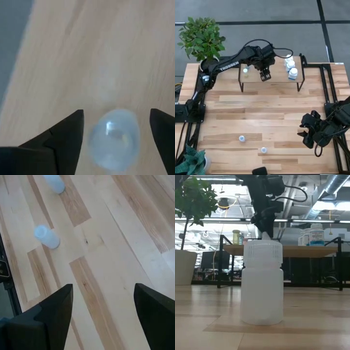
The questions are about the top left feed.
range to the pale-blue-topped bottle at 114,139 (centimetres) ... 14.1
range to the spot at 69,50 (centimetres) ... 16.3
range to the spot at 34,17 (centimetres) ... 17.6
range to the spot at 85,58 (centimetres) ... 15.7
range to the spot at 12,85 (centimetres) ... 18.2
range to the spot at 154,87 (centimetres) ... 13.7
